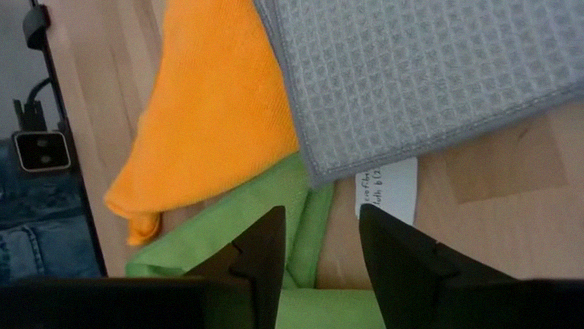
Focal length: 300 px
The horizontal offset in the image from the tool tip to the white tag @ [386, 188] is five centimetres right.
